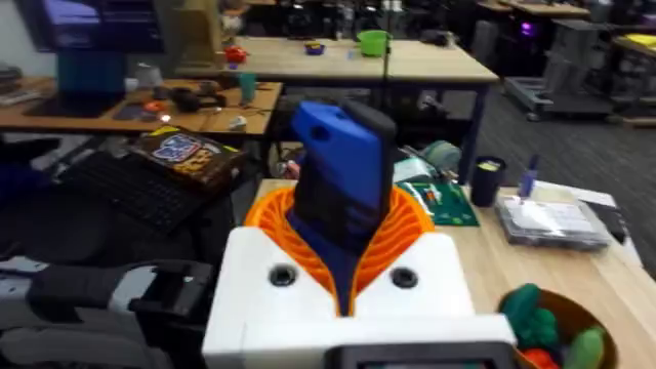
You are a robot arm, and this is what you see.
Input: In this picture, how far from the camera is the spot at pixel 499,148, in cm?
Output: 300.8
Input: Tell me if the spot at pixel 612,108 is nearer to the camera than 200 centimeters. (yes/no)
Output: no
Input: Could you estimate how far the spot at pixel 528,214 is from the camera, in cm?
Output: 80.1
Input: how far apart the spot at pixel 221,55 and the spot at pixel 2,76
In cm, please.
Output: 104.1
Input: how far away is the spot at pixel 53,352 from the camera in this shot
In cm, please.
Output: 39.9
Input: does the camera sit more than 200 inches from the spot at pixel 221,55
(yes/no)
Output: no
